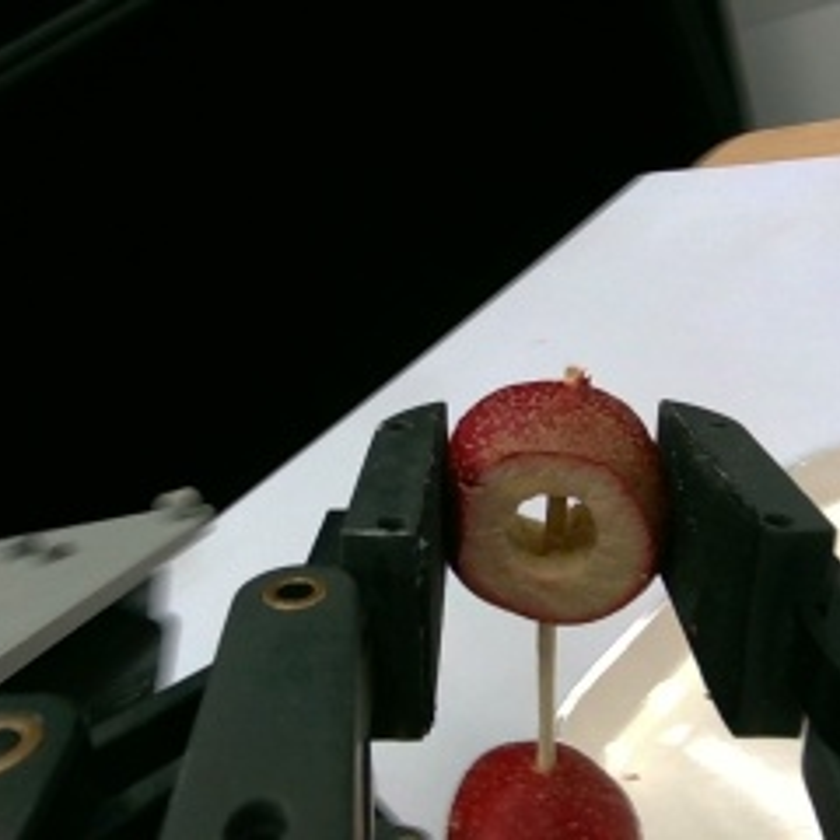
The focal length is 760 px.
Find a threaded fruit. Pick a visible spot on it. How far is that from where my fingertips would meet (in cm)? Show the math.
Where the fingertips would meet: pixel (548, 463), depth ≈ 11.2 cm
Threaded fruit: pixel (544, 799), depth ≈ 12.4 cm
Forward = object depth - fingertip depth = 12.4 - 11.2 = 1.2 cm
Right of the fingertips ≈ 0.0 cm
Down from the fingertips ≈ 5.6 cm
Total distance = sqrt(forward^2 + right^2 + down^2) = sqrt(1.2^2 + 0.0^2 + 5.6^2) = 5.7 cm
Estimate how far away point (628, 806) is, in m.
0.13
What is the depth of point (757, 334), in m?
0.35
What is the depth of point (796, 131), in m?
0.56
